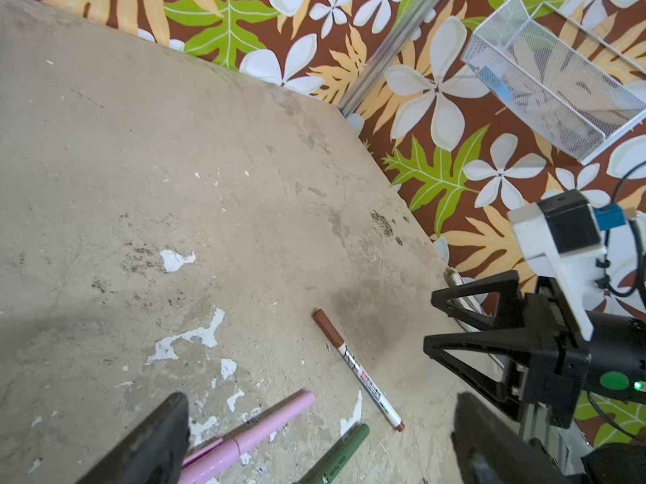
Q1. Work out which of the point at <610, 167> and the point at <15, 215> is closer to the camera.
[A] the point at <610, 167>
[B] the point at <15, 215>
A1. B

Q2. Work out which of the point at <132, 460> and the point at <288, 394> is closer to the camera.
[A] the point at <288, 394>
[B] the point at <132, 460>
A2. B

Q3. Work out which of the point at <502, 451> and the point at <360, 346> is closer to the camera.
[A] the point at <360, 346>
[B] the point at <502, 451>
A3. B

Q4. Quick one: depth of the point at <470, 25>?
[A] 139.6 cm
[B] 64.2 cm
A4. B

